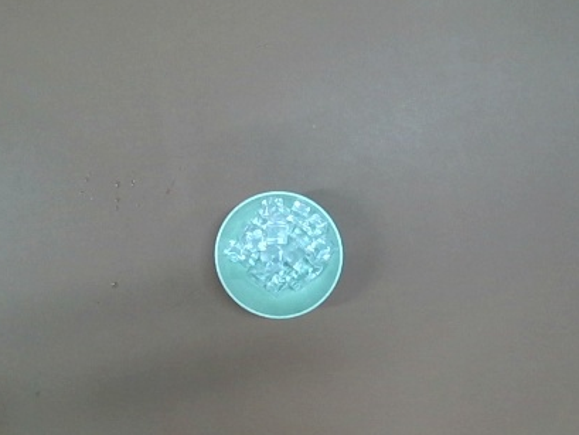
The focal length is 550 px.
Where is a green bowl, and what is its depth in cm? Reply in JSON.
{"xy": [288, 303], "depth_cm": 59.9}
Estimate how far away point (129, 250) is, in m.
0.624
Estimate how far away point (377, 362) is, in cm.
64.4
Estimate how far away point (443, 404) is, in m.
0.653
